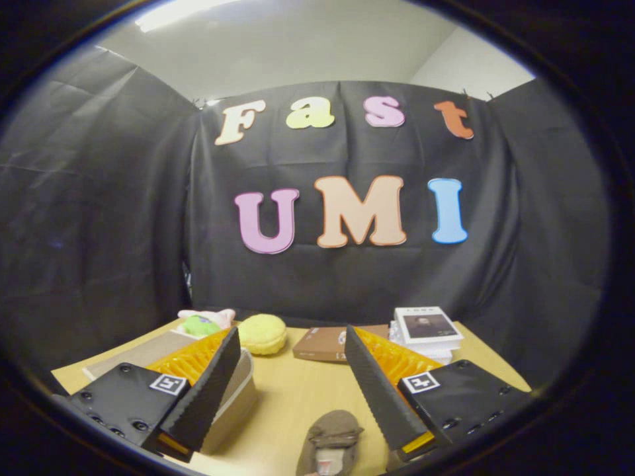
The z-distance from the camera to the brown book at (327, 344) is 21.3 inches.
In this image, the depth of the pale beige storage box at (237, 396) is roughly 10.4 inches.
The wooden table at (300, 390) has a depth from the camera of 15.3 inches.
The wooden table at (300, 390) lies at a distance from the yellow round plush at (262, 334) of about 8.5 inches.
